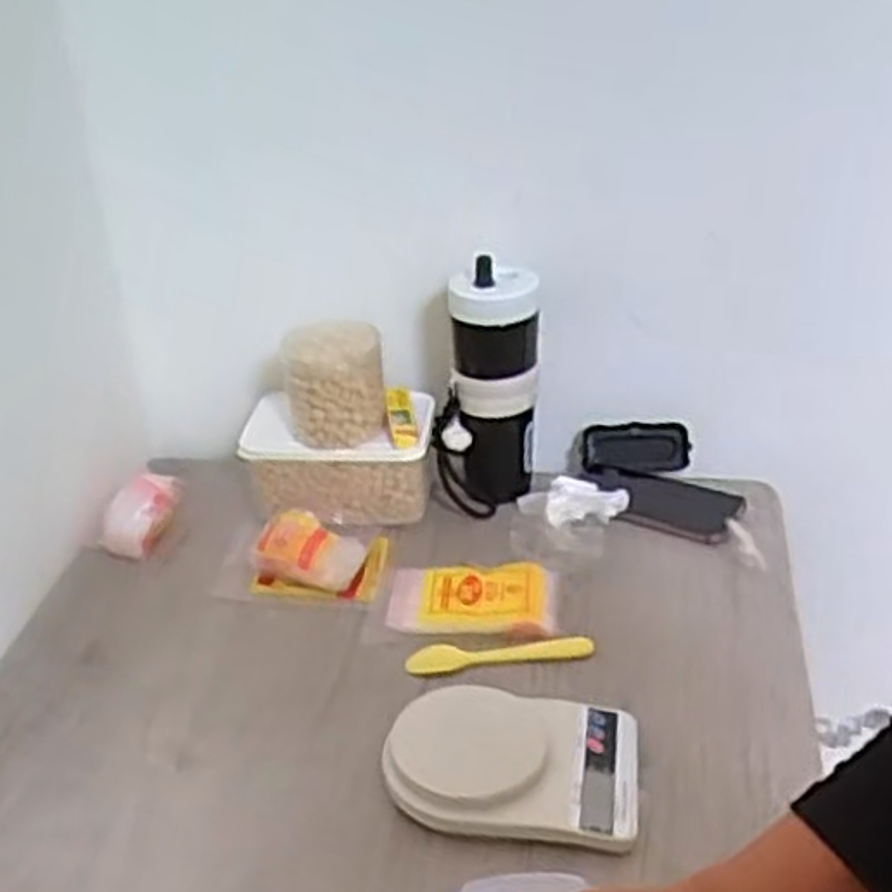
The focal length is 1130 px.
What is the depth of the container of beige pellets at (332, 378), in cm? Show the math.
Opposite edges: (331, 322), (331, 450)
Physical size across the line of sight ≈ 12.7 cm
Apparent size = 450 - 322 = 128 px
Distance from the camera = focal length · physical size / apparent size = 1130 · 12.7 / 128 = 112.1 cm
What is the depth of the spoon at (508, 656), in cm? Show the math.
Opposite edges: (405, 663), (595, 651)
Physical size across the line of sight ≈ 16.4 cm
Apparent size = √((595 - 405)² + (663 - 651)²) = 190 px
Distance from the camera = focal length · physical size / apparent size = 1130 · 16.4 / 190 = 97.5 cm
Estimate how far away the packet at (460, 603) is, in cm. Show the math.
Opposite edges: (387, 600), (556, 600)
Physical size across the line of sight ≈ 15.4 cm
Apparent size = 556 - 387 = 169 px
Distance from the camera = focal length · physical size / apparent size = 1130 · 15.4 / 169 = 103.0 cm
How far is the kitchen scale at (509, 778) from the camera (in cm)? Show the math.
Opposite edges: (380, 752), (638, 781)
Physical size across the line of sight ≈ 19.6 cm
Apparent size = √((638 - 380)² + (781 - 752)²) = 260 px
Distance from the camera = focal length · physical size / apparent size = 1130 · 19.6 / 260 = 85.2 cm
